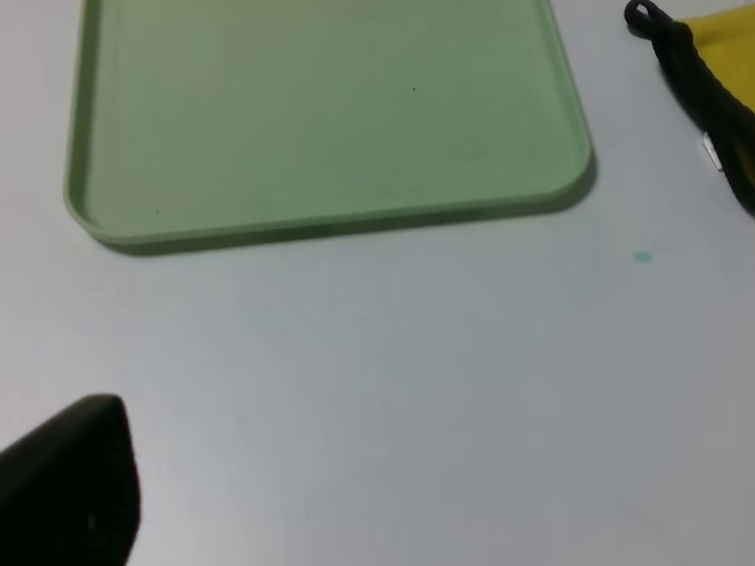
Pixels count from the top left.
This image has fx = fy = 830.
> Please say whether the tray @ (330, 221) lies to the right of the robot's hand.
No.
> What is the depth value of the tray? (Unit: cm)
Looks like 41.4 cm.
